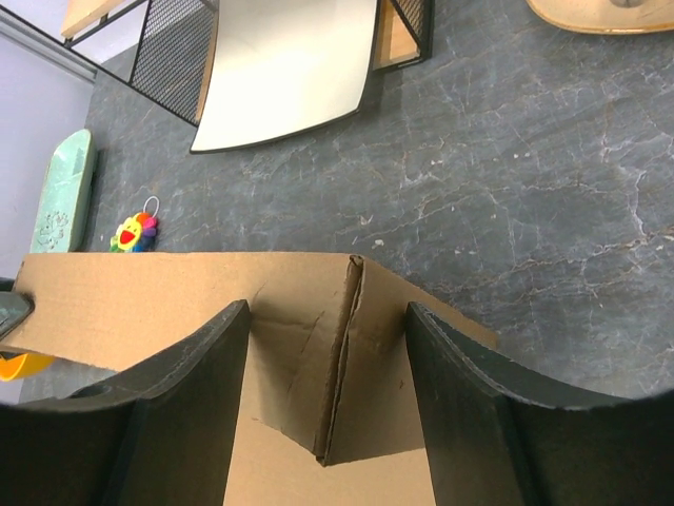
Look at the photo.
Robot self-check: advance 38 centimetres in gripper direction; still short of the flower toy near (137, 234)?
no

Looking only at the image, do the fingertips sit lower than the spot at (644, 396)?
no

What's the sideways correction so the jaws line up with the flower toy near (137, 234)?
23.9 centimetres left

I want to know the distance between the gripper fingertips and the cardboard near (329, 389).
3.4 centimetres

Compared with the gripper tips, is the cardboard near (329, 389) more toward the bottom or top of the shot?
bottom

